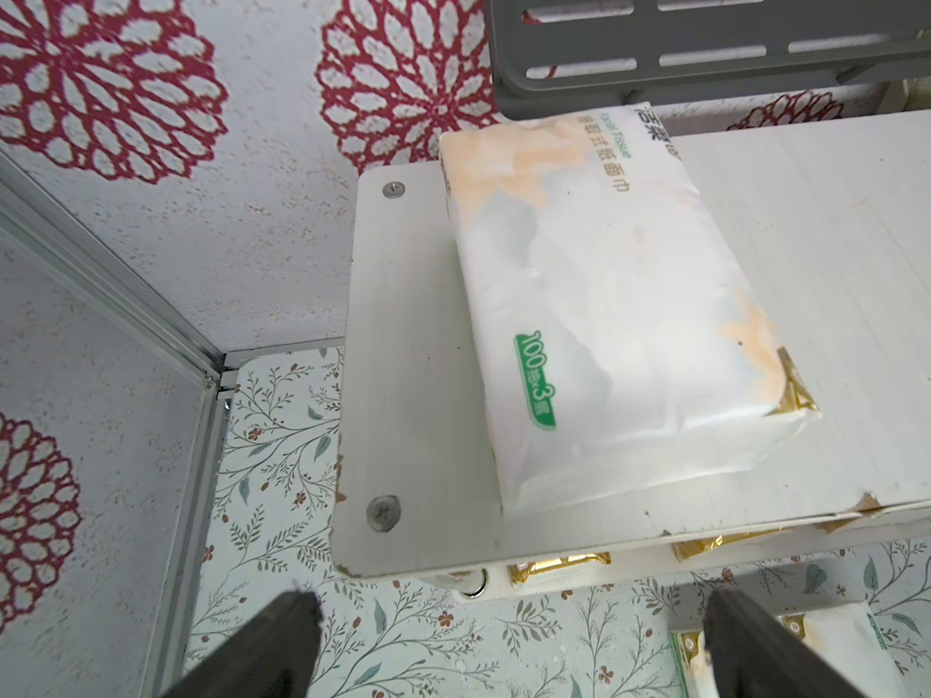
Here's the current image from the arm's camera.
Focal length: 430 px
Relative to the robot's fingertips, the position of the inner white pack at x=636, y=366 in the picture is higher.
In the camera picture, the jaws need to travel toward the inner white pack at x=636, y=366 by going up.
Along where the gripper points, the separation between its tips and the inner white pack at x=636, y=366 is 46 mm.
